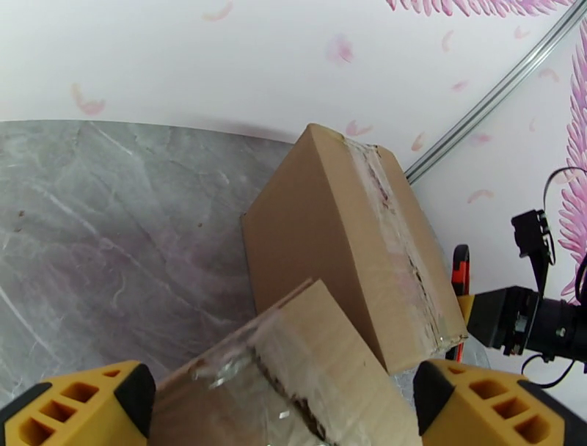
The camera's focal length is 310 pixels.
[INFO] closest to lens, point column 299, row 380 or point column 326, row 238: Point column 299, row 380.
[INFO] depth reading for point column 292, row 57: 15 inches.
[INFO] nearer of point column 464, row 179 and point column 153, row 197: Point column 153, row 197.
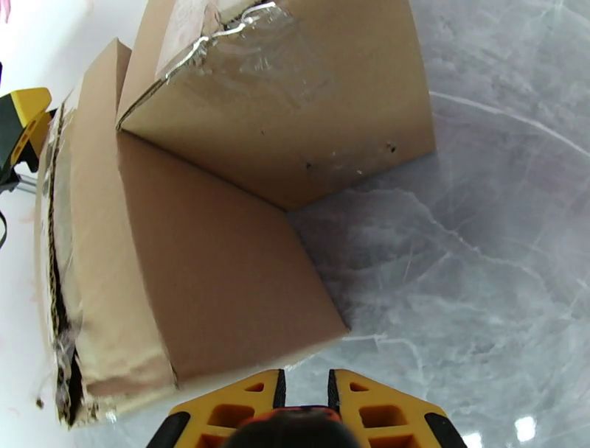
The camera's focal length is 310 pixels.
[INFO] closest to lens, point column 94, row 178 or point column 157, row 390: Point column 157, row 390.
[INFO] depth reading for point column 99, row 81: 5 inches.
[INFO] nearer of point column 303, row 335 and point column 501, row 40: Point column 303, row 335.
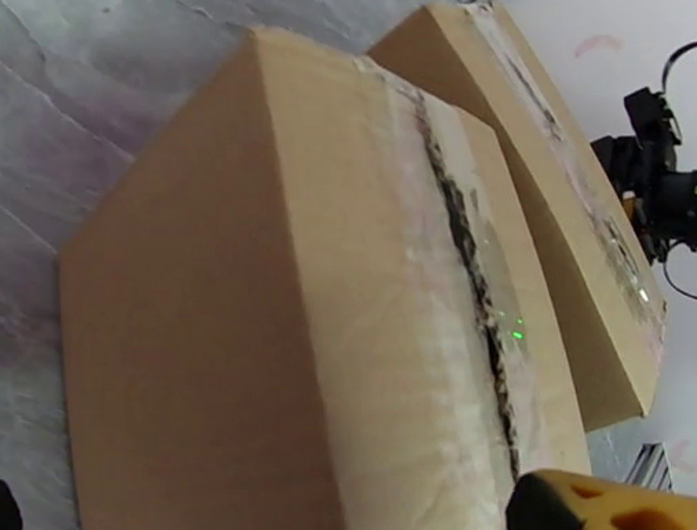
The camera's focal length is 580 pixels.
[INFO] closest to lens, point column 606, row 265 or point column 605, row 41: Point column 606, row 265.
[INFO] depth reading for point column 190, row 87: 14 inches.
[INFO] nearer of point column 398, row 412 and point column 334, row 86: Point column 398, row 412.
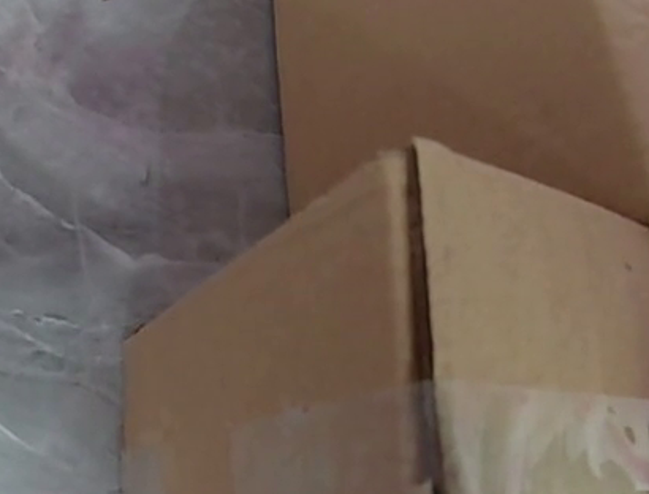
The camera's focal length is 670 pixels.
[INFO] closest to lens, point column 274, row 157 or point column 470, row 306: Point column 470, row 306.
[INFO] depth reading for point column 143, row 483: 7 inches.
[INFO] nearer of point column 238, row 24 and point column 97, row 277: Point column 97, row 277.
